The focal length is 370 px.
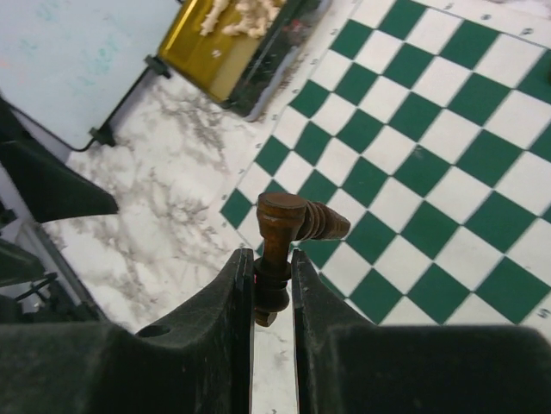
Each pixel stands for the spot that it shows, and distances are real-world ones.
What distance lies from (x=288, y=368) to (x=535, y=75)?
332 mm

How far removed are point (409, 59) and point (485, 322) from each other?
0.24 metres

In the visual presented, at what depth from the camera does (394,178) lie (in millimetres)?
333

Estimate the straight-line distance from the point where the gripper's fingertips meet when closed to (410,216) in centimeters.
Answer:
20.7

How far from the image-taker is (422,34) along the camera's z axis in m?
0.34

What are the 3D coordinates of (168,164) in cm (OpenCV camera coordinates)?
(-14.9, -5.9, 52.6)

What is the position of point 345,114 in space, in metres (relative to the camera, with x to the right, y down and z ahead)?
(0.071, -0.093, 0.375)

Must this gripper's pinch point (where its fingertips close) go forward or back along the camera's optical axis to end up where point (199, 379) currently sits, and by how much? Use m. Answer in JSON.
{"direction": "back", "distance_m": 0.096}

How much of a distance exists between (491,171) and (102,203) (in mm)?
294

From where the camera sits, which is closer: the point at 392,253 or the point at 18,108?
the point at 392,253

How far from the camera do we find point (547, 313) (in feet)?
0.83

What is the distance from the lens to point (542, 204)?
0.871 feet

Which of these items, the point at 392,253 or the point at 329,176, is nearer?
the point at 392,253

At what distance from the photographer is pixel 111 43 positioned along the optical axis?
0.54 m

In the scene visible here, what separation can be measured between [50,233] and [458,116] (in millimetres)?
693

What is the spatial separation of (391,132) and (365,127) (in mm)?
27

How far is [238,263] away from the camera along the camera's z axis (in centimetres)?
12.4

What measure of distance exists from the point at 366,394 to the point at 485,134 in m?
0.32

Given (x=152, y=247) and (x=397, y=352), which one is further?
(x=152, y=247)

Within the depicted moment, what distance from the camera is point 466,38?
319mm

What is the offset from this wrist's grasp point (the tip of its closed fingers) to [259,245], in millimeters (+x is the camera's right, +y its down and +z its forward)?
(-17, 22, 260)

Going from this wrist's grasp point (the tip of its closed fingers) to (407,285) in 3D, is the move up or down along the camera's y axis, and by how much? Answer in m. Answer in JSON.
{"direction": "down", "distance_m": 0.047}

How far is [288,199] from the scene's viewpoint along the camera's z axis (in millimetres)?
139

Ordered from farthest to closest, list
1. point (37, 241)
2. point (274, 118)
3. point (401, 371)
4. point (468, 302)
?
1. point (37, 241)
2. point (274, 118)
3. point (468, 302)
4. point (401, 371)

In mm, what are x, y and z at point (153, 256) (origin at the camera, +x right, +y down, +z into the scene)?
(-164, 67, 511)

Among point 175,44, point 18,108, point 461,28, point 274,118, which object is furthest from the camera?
point 18,108

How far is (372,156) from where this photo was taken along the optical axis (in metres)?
0.35
